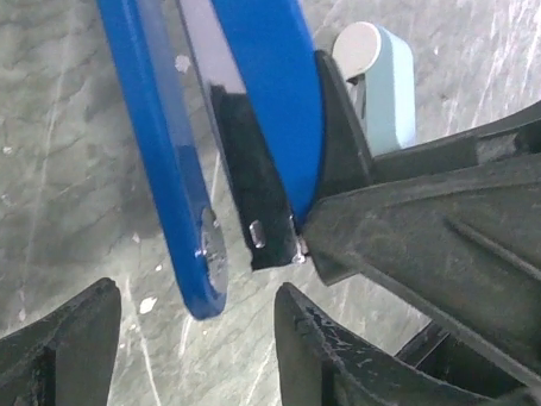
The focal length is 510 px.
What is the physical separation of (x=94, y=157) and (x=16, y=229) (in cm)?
3.6

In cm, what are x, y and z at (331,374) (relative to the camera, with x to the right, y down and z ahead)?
(1.0, 2.7, 8.2)

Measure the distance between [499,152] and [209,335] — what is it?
0.139 m

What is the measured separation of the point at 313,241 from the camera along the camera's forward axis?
5.40 inches

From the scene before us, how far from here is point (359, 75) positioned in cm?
26.4

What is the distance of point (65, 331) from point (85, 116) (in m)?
0.092

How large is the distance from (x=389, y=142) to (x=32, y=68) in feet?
0.536

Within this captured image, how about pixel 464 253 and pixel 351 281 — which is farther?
pixel 351 281

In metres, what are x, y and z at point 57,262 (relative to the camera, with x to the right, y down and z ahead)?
(-0.072, 0.020, 0.166)

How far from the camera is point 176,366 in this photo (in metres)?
0.216

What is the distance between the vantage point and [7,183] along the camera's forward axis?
150 mm

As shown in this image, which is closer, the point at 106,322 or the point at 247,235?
the point at 106,322

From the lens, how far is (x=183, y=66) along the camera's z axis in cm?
19.8

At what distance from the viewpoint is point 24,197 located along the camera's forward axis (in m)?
0.155

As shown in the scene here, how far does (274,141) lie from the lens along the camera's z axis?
0.458 ft

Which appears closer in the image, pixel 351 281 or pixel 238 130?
pixel 238 130

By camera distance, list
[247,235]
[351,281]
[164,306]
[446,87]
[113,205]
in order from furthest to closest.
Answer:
[446,87] → [351,281] → [164,306] → [113,205] → [247,235]

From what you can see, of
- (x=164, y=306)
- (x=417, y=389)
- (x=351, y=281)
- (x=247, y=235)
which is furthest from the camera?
(x=351, y=281)

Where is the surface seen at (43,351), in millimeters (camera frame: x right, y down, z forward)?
(-40, 26, 86)

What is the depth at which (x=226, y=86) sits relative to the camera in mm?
141

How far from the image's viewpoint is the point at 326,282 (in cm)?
14.5

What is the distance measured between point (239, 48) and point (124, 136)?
6.6 cm

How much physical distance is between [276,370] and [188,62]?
167 millimetres
